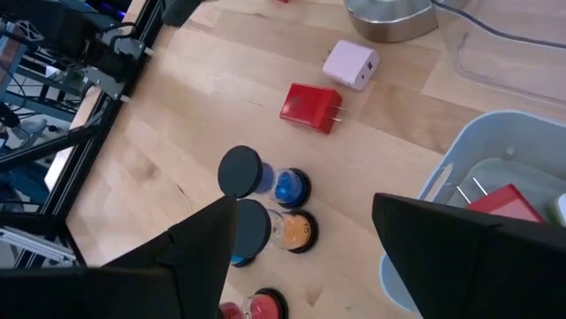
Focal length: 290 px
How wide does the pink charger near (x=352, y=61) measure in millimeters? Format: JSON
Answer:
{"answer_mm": 49}
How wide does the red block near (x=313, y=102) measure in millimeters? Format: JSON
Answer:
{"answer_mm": 60}
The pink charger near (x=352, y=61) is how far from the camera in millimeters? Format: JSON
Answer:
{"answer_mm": 297}
